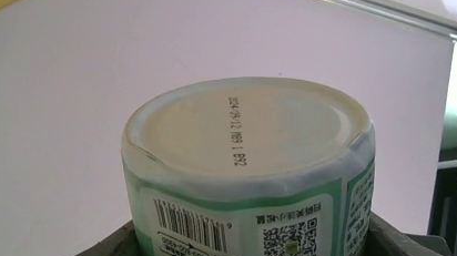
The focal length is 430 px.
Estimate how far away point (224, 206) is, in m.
0.089
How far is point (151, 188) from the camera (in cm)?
9.4
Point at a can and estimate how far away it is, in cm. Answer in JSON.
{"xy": [250, 171], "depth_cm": 8.9}
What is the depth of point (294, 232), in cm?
9.4
